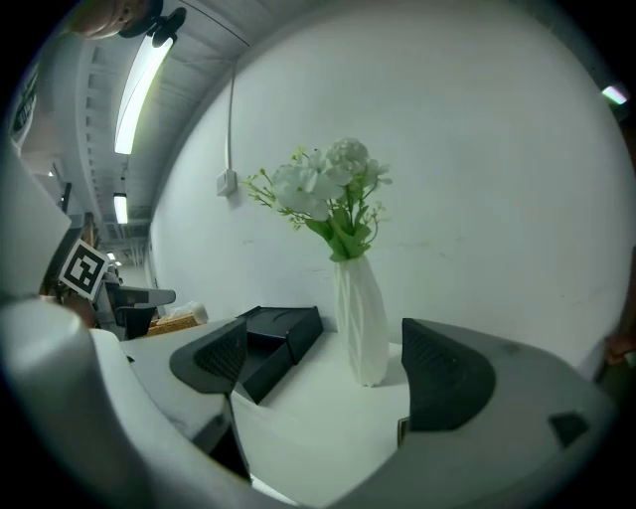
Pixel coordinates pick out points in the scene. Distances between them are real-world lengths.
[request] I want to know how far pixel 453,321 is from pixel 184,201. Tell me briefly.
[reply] About 60.5 inches apart.
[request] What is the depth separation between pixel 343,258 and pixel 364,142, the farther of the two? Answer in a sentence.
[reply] The gap is 4.8 inches.
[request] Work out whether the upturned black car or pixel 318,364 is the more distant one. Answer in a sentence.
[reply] I don't see the upturned black car anywhere in the frame.
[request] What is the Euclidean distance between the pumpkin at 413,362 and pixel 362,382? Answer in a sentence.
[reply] This photo doesn't show any pumpkin.
